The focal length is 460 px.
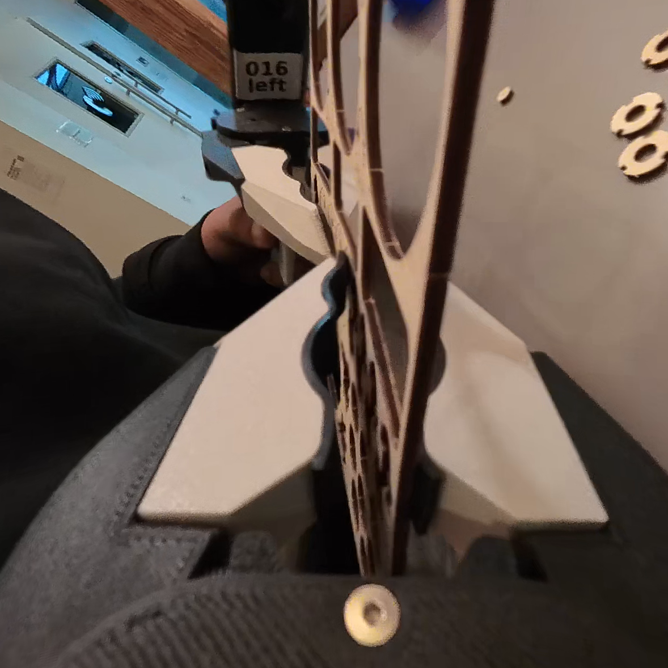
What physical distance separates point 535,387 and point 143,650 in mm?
69

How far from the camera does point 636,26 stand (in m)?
0.169

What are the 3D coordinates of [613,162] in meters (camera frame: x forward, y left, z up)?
(0.153, -0.103, 0.064)

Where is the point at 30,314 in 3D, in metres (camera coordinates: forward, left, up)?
(0.245, 0.150, 0.013)

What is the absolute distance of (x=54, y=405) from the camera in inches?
9.18

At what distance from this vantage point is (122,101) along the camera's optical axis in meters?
4.605

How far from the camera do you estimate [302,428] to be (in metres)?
0.079

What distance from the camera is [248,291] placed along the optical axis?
34.6 centimetres

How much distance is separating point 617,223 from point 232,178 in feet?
0.523

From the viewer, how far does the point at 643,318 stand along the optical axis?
12.4cm

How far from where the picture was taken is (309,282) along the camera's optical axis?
11.6 cm

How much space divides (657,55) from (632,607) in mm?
188

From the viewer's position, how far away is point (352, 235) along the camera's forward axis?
14.7cm

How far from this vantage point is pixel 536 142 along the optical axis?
0.193 meters

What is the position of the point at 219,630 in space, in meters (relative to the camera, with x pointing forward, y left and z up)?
(0.053, 0.012, -0.031)
